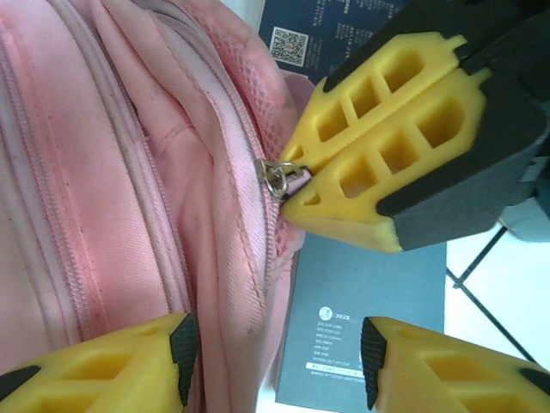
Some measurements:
Toward the teal notebook near x=369, y=301, the dark blue book near x=318, y=34 must move in the image in this vertical direction: down.
As viewed by the camera, the gripper fingers sit, relative to the dark blue book near x=318, y=34, on the left.
From the camera's view, the teal notebook near x=369, y=301 is located, with respect to the hand, on the right.
